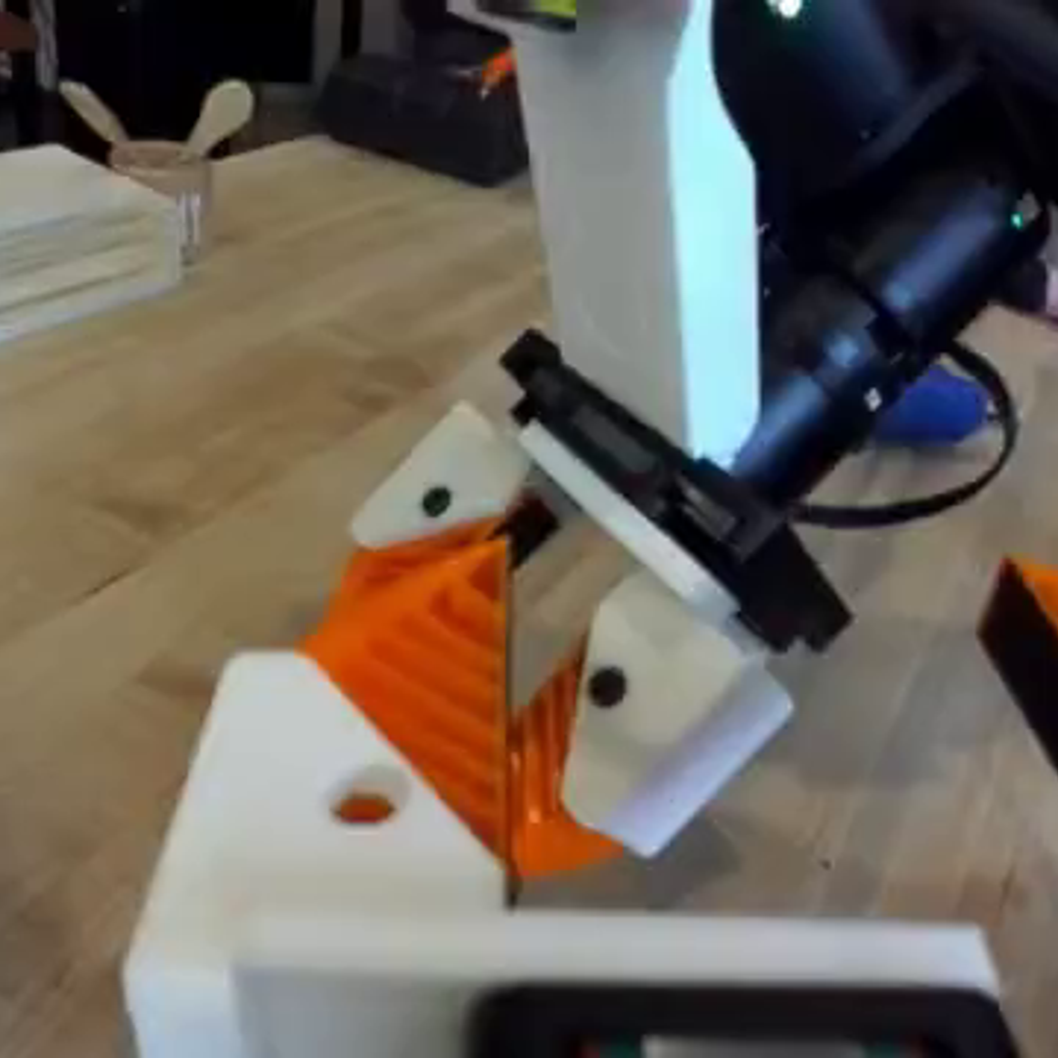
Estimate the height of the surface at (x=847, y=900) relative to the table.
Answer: 0 millimetres
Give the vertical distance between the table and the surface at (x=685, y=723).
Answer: 115 millimetres
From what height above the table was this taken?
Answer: 287 millimetres
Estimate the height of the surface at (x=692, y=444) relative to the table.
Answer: 163 millimetres
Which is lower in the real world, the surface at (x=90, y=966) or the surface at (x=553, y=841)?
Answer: the surface at (x=90, y=966)
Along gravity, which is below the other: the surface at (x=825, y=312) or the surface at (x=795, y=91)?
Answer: the surface at (x=825, y=312)
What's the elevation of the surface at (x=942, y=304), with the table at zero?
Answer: 191 millimetres
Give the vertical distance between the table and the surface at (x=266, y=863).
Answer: 221 millimetres
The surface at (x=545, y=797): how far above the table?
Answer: 86 millimetres
